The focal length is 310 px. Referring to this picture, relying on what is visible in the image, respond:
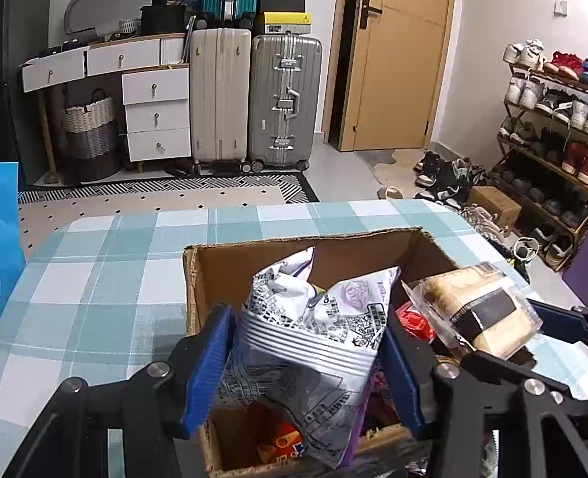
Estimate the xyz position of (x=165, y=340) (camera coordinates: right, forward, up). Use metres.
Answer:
(-0.166, 0.359, -0.130)

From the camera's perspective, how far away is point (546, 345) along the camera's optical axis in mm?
364

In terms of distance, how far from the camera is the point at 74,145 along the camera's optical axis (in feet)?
5.905

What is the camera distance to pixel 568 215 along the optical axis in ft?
4.475

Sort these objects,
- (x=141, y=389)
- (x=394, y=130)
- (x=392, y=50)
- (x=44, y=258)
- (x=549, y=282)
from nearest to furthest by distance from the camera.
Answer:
(x=141, y=389) → (x=44, y=258) → (x=549, y=282) → (x=392, y=50) → (x=394, y=130)

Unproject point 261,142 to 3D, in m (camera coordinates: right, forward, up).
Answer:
(-0.234, 2.095, 0.672)

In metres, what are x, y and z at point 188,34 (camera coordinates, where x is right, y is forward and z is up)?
(-0.691, 1.592, 1.303)

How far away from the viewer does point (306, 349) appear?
9.3cm

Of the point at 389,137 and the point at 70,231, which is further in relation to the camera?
the point at 389,137

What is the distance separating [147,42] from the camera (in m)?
1.532

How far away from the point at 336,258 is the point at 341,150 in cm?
248.9

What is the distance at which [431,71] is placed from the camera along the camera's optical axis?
241.2 cm

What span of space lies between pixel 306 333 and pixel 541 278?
78.28 inches

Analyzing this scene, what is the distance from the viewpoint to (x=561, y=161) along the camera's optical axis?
4.496 feet

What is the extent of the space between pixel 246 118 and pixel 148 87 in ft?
2.363

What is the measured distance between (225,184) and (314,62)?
1020 millimetres

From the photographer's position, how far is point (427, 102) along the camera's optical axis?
102.60 inches

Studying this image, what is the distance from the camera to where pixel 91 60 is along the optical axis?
4.780ft

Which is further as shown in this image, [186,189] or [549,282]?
[186,189]

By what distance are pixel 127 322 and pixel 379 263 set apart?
13.40 inches

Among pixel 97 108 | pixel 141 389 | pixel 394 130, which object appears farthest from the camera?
pixel 394 130

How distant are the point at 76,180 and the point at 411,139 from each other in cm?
304.9

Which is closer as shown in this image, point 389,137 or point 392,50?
point 392,50
